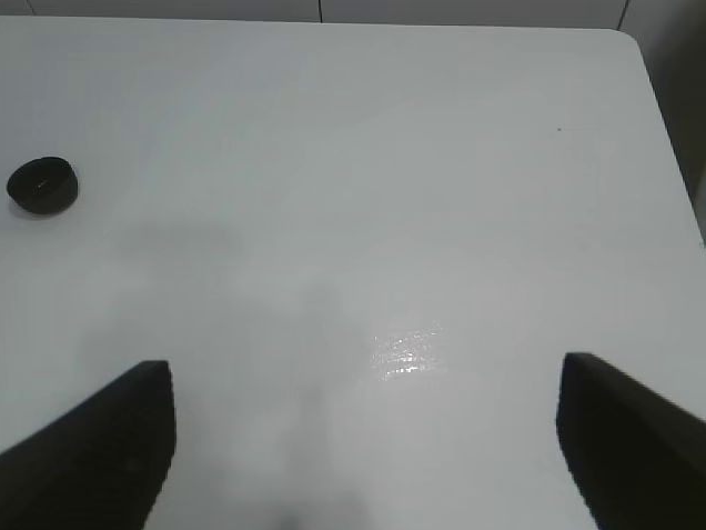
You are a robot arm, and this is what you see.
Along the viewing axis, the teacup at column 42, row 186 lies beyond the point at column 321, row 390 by 9 centimeters.
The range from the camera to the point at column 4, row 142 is 53 centimeters.
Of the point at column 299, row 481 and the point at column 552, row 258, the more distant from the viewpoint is the point at column 552, row 258.
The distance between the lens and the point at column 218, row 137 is 53 centimeters.
